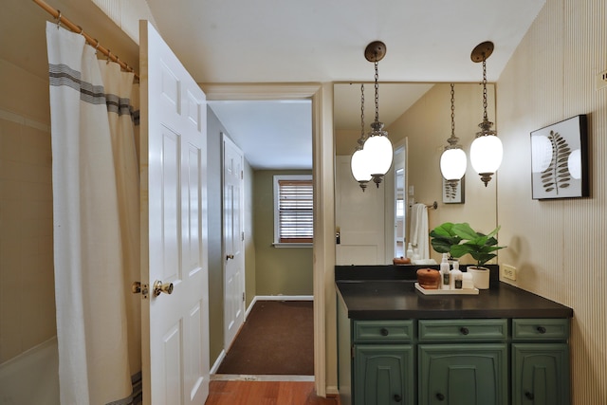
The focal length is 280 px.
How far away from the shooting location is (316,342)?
192 centimetres

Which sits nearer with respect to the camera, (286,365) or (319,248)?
(319,248)

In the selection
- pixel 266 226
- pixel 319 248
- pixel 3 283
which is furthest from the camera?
pixel 266 226

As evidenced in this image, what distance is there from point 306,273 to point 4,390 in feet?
11.0

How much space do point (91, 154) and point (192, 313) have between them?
3.17ft

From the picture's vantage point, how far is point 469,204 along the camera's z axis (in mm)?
1891

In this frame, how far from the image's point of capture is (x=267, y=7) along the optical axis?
151cm

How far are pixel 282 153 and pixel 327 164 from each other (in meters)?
1.54

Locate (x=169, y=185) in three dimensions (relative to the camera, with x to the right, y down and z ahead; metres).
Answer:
(-0.62, -0.08, 1.30)

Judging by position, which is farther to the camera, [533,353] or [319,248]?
[319,248]

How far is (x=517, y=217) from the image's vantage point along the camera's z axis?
168 centimetres

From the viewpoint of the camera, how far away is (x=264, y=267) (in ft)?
13.4

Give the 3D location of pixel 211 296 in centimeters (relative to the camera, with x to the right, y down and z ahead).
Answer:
(-73, 75, 226)

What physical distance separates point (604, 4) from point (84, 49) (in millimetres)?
2120

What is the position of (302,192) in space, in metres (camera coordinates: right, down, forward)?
(-0.02, -0.15, 4.19)

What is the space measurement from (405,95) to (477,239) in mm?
1035

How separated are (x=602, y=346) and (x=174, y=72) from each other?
229cm

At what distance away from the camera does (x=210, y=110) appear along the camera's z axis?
2.26 m

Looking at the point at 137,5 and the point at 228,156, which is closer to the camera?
the point at 137,5

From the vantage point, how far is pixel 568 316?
4.41 feet

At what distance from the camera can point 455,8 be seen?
1.52 m

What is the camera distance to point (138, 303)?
1.35 m

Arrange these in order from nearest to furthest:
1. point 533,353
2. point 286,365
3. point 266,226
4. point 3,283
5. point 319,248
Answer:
1. point 3,283
2. point 533,353
3. point 319,248
4. point 286,365
5. point 266,226
